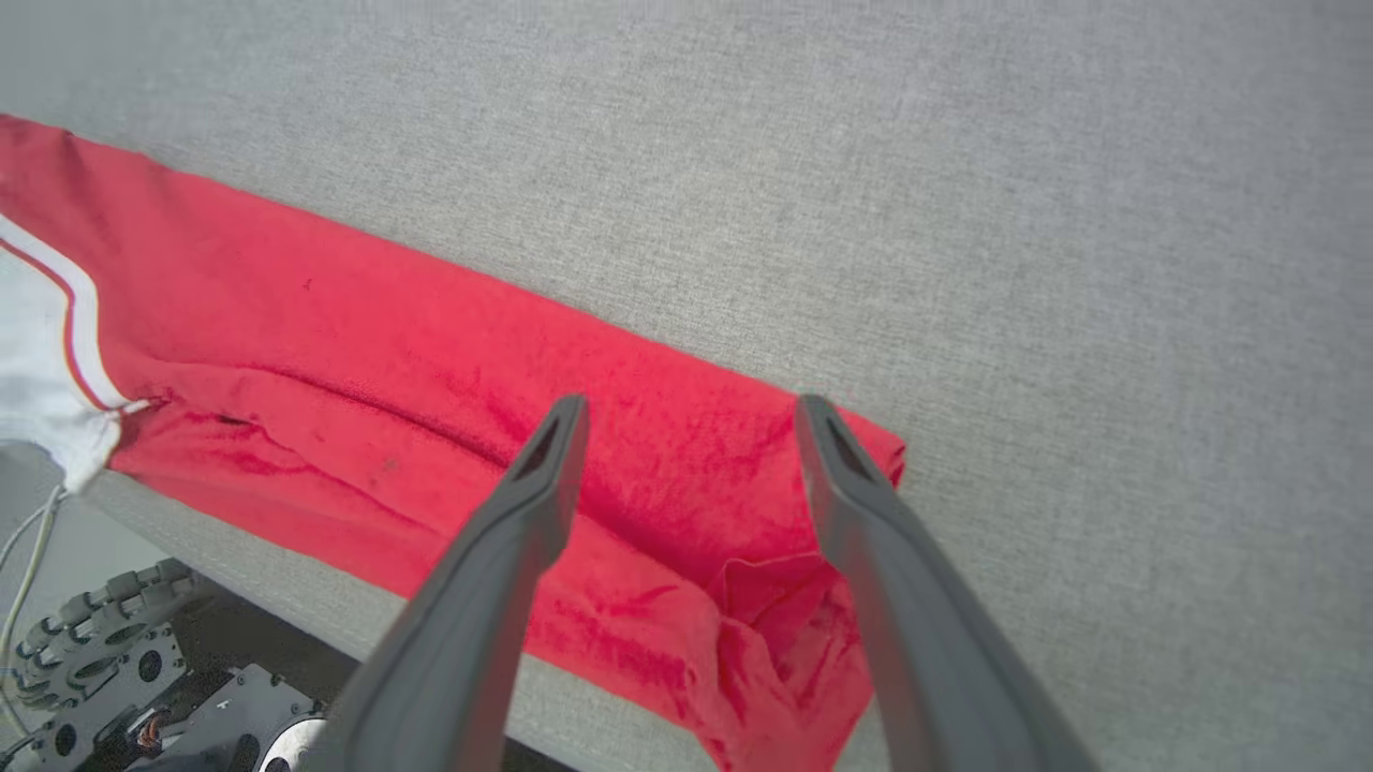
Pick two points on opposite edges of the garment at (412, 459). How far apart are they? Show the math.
Real size ≈ 12.4 cm
Edges: (361, 578), (491, 278)
Apparent size = sqrt((491 - 361)^2 + (578 - 278)^2) = 327 px
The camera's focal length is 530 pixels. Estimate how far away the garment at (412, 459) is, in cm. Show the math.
Distance from the camera = focal length * real size / apparent size = 530 * 12.4 / 327 = 20.1 cm
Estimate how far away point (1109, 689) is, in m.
0.15
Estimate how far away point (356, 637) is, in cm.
20.5
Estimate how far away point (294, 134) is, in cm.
24.5
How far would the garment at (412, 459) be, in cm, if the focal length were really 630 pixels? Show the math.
Distance from the camera = focal length * real size / apparent size = 630 * 12.4 / 327 = 23.9 cm
